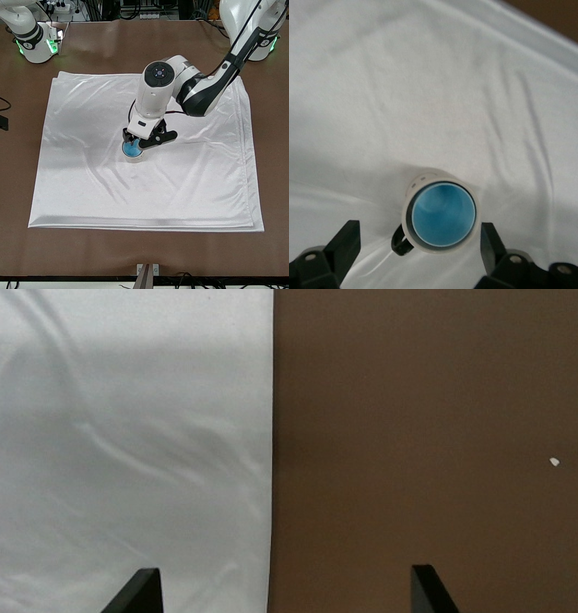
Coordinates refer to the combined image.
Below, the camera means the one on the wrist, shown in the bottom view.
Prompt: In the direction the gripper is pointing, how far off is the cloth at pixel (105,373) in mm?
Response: ~276 millimetres

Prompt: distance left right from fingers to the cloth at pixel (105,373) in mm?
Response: 201 millimetres to the left

